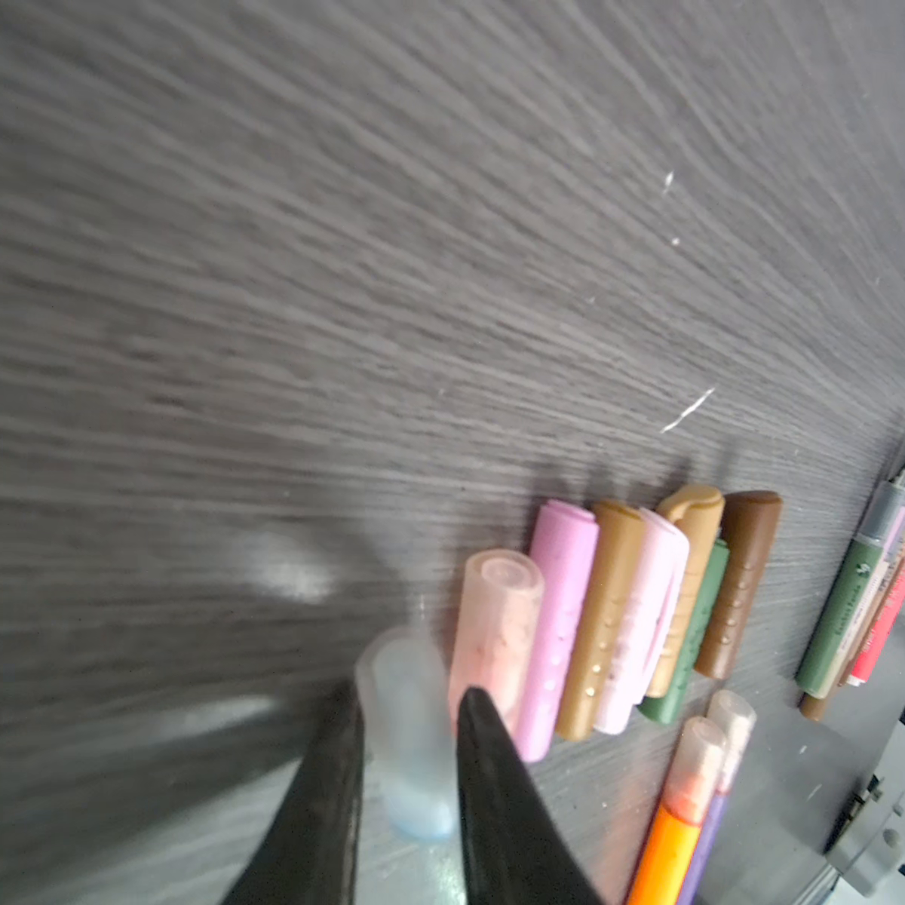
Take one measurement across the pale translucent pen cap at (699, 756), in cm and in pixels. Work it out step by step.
Actual size ≈ 3.9 cm
Edges: (680, 820), (710, 721)
Size in the image = √((710 - 680)² + (820 - 721)²) = 103 px
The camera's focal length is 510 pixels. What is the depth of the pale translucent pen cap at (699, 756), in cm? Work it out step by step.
Distance from the camera = focal length · actual size / size in the image = 510 · 3.9 / 103 = 19.3 cm
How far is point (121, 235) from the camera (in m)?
0.058
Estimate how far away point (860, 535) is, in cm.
25.6
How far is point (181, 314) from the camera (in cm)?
6.3
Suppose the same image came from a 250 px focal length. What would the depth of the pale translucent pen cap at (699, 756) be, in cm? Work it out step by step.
Distance from the camera = focal length · actual size / size in the image = 250 · 3.9 / 103 = 9.5 cm
